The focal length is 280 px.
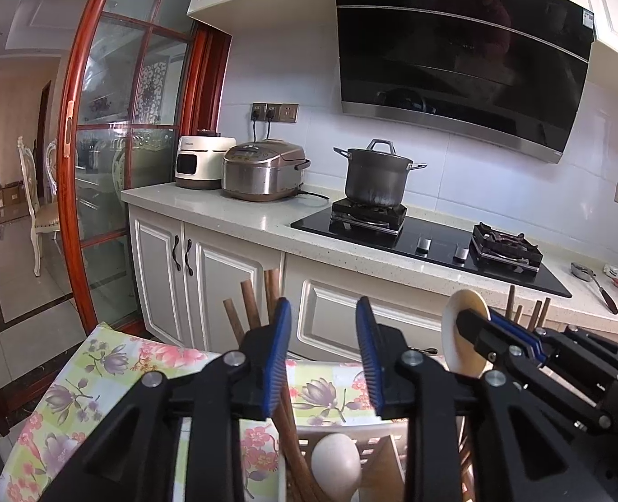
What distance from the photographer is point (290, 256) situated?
70.1 centimetres

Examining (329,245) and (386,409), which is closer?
(386,409)

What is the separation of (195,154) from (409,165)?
2.634ft

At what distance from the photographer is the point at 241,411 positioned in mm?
69

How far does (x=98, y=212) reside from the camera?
3.276ft

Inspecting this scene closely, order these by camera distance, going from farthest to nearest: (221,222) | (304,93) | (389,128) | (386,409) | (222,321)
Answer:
(304,93), (389,128), (222,321), (221,222), (386,409)

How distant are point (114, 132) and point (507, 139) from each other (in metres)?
1.617

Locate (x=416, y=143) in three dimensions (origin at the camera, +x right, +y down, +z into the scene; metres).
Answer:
(0.429, -0.429, 1.001)

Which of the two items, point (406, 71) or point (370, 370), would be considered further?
point (406, 71)

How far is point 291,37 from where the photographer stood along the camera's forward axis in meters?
1.053

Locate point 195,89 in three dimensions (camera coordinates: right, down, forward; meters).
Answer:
(-0.621, -0.851, 1.222)

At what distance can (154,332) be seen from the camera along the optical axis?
1.159 meters

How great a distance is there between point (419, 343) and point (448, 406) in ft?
2.109

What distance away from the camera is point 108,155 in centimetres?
95.9

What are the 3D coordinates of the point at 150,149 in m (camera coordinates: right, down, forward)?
(-0.814, -0.502, 1.185)

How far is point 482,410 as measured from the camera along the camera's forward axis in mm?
62

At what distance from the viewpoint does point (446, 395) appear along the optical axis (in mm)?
66

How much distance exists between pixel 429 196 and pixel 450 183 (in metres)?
0.105

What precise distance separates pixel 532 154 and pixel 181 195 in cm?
133.9

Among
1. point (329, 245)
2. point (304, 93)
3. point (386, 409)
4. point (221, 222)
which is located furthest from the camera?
point (304, 93)

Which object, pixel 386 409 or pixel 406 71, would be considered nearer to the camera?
pixel 386 409

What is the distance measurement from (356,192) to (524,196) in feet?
2.423

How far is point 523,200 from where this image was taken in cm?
87.6
